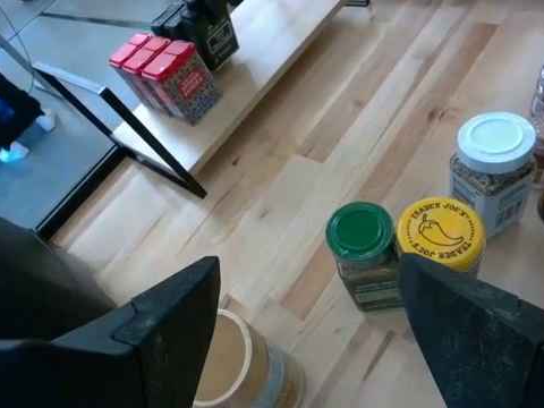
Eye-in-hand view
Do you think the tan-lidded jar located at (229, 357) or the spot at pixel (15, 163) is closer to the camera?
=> tan-lidded jar located at (229, 357)
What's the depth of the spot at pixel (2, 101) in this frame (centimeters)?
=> 266.0
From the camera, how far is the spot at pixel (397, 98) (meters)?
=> 0.441
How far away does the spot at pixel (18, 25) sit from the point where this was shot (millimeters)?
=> 3773
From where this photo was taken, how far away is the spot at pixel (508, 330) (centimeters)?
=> 6.2
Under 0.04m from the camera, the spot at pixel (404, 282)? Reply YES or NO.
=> NO
